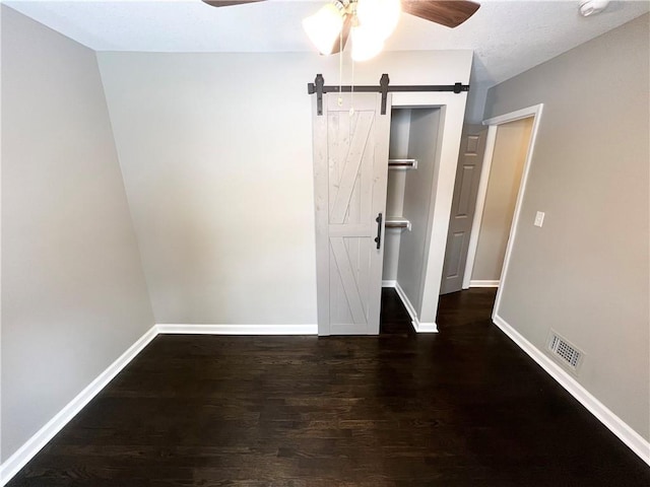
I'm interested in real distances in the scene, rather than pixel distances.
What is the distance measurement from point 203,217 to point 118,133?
90 centimetres

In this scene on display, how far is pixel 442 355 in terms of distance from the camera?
2248 millimetres

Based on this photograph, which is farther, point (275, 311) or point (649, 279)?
point (275, 311)

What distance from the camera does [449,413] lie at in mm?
1724

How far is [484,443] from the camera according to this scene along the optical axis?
1532 mm

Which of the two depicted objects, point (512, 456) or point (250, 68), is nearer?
point (512, 456)

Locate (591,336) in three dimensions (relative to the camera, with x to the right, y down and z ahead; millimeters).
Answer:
(1852, 646, 1729)

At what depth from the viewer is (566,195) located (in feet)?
6.24

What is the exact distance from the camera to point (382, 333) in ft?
8.38

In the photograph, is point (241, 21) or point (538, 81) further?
point (538, 81)

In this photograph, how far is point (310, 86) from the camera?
74.4 inches

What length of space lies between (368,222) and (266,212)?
2.97 ft

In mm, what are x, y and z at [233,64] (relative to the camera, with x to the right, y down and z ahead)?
(-698, -1362, 1890)

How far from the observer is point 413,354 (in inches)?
89.2

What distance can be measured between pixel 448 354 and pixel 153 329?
9.38ft

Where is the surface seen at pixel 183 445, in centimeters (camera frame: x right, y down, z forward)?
(-88, 126, 154)

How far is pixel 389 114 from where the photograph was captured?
6.46 ft

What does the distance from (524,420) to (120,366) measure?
311cm

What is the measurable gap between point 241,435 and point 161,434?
0.52 m

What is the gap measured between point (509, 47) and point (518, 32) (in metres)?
0.23

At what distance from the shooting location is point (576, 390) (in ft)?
5.98
